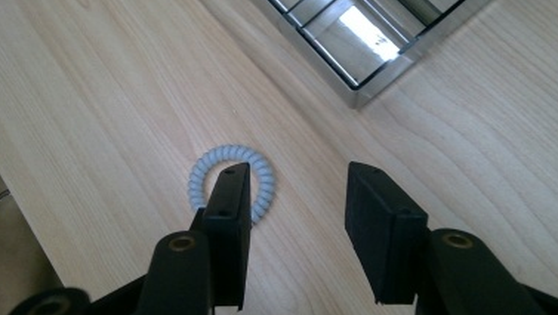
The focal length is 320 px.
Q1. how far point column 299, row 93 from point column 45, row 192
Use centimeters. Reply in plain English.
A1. Straight-line distance, point column 299, row 93 to point column 45, row 192: 18.3 centimeters.

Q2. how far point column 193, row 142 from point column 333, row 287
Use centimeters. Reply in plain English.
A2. Straight-line distance, point column 193, row 142 to point column 333, row 287: 12.0 centimeters.

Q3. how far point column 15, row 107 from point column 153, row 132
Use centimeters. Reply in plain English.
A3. Straight-line distance, point column 15, row 107 to point column 153, row 132: 11.2 centimeters.

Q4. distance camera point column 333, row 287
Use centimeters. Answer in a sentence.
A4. The estimated depth of point column 333, row 287 from the camera is 17.6 centimeters.

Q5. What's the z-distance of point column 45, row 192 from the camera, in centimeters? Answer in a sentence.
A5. Looking through the camera, point column 45, row 192 is about 21.3 centimeters away.

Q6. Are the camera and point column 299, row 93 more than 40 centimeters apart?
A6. Nope.

